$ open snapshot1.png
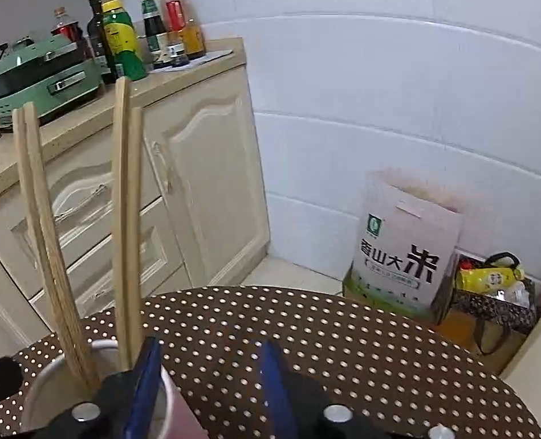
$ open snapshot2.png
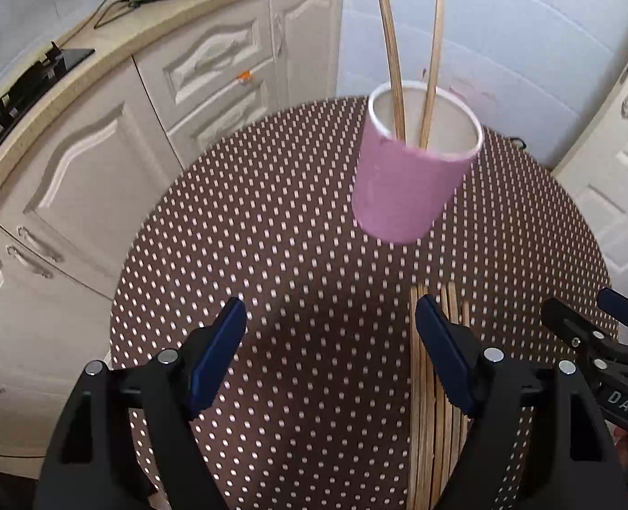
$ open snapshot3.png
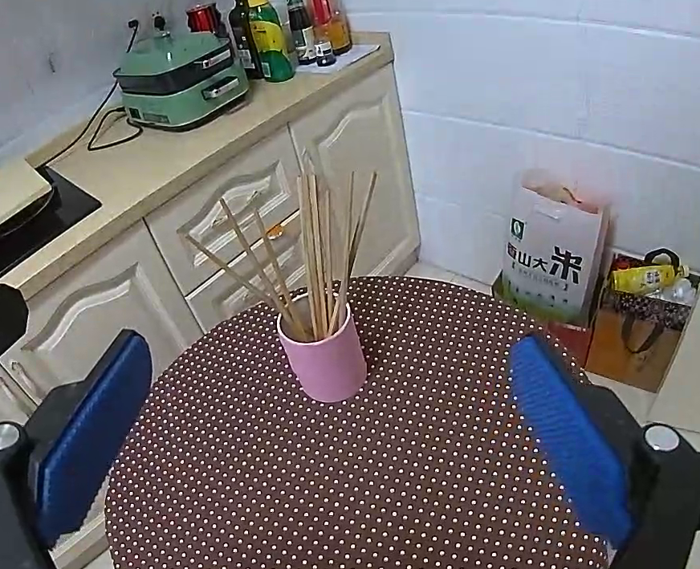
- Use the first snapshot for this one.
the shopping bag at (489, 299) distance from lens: 28.1 in.
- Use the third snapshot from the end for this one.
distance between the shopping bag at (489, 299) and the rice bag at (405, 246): 10.2 in.
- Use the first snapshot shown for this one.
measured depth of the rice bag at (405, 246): 30.4 in.
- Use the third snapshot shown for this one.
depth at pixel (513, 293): 48.1 in.
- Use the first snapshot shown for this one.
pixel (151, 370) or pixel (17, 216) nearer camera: Pixel (151, 370).
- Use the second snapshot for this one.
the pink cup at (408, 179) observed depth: 6.0 in.
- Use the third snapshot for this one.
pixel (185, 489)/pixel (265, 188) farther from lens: Pixel (265, 188).
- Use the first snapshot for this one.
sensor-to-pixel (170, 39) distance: 32.6 in.
